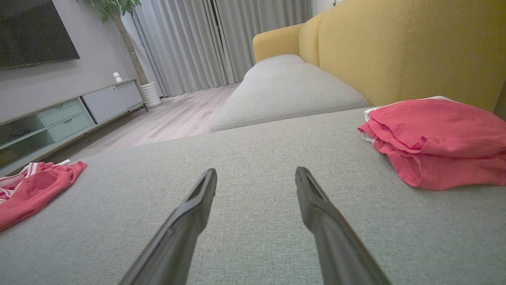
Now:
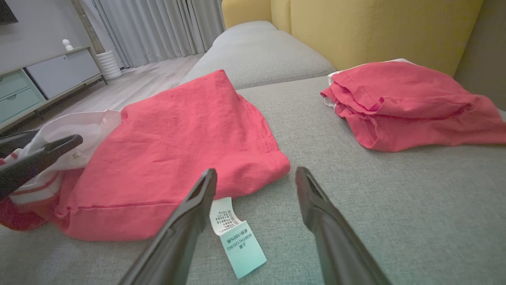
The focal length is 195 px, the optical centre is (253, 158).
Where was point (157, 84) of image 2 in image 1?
[191, 112]
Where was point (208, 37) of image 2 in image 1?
[239, 70]
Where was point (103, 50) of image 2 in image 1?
[147, 81]
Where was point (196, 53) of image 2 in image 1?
[227, 84]
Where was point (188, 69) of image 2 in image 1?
[220, 98]
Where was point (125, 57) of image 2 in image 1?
[165, 88]
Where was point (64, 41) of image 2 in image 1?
[114, 74]
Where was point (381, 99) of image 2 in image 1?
[423, 138]
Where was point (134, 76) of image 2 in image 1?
[172, 104]
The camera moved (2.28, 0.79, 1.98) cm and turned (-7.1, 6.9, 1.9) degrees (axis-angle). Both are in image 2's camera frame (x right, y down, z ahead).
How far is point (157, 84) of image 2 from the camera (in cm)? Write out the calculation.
Same point in image 1: (191, 112)
Lens distortion: small
With the camera's turn undone = (191, 112) rotated by (7.1, -6.9, -1.9) degrees = (159, 85)
Parallax in x = 159 − 157 = 2 px, too small to triangulate
Depth by eye ≈ 212.9 cm
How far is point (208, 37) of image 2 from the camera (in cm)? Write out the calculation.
Same point in image 1: (239, 70)
Lens distortion: small
With the camera's turn undone = (239, 70) rotated by (7.1, -6.9, -1.9) degrees = (210, 38)
Parallax in x = 210 − 208 = 2 px, too small to triangulate
Depth by eye ≈ 324.3 cm
